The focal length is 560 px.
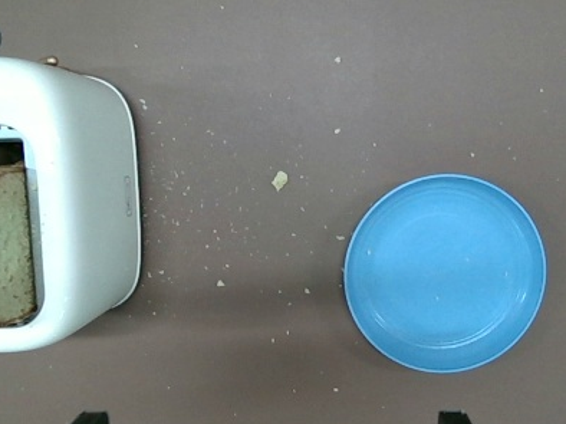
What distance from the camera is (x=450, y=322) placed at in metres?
0.56

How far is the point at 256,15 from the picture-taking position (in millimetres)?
548

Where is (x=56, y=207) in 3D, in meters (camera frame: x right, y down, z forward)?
(-0.166, -0.003, 0.417)

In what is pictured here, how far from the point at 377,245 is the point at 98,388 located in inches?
13.01

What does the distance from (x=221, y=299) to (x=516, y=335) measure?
300 millimetres

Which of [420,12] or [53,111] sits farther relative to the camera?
[420,12]

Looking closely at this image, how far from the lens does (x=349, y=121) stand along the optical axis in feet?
1.81

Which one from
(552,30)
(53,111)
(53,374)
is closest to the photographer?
(53,111)

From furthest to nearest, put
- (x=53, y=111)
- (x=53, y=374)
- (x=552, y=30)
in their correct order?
1. (x=53, y=374)
2. (x=552, y=30)
3. (x=53, y=111)

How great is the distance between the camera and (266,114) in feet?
1.83

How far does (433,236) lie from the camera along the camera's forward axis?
21.77 inches

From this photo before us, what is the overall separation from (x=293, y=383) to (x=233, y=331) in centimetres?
8.4

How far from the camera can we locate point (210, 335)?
1.914 feet

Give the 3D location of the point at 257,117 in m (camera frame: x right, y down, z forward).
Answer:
(-0.025, -0.094, 0.558)

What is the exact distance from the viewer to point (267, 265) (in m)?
0.57

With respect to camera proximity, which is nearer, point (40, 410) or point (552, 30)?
point (552, 30)

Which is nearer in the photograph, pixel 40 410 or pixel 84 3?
pixel 84 3

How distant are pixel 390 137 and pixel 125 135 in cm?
25.6

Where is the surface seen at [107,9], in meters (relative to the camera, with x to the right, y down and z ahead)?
(-0.173, -0.200, 0.556)

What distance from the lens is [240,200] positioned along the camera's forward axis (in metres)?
0.57

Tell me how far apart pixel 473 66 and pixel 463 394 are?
33.7cm

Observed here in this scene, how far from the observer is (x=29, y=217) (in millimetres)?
424

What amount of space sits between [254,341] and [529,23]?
0.42 m
